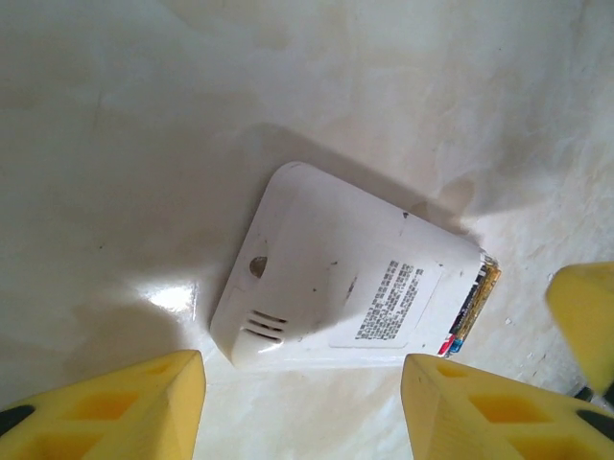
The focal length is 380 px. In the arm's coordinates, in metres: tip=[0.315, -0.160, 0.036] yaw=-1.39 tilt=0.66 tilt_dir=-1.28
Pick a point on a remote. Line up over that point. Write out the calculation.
Remote: at (355, 278)
Spot straight below the gripper: (292, 360)
Gap right in the image ≈ 0.020 m
Gap up in the image ≈ 0.019 m
Image right, in the arm's axes = (cos(yaw), sin(yaw)) = (cos(-1.39), sin(-1.39)) = (0.180, -0.984)
Image up, in the arm's axes = (-sin(yaw), cos(yaw)) = (0.984, 0.180)
Move = gap right × image right + gap up × image up = 0.020 × (0.180, -0.984) + 0.019 × (0.984, 0.180) = (0.022, -0.016) m
Target = tip + move = (0.315, -0.160) + (0.022, -0.016) = (0.337, -0.176) m
Length of the move = √(0.022² + (-0.016)²) = 0.027 m
Lined up before the move (within 0.02 m)? 0.027 ≥ 0.02, so no
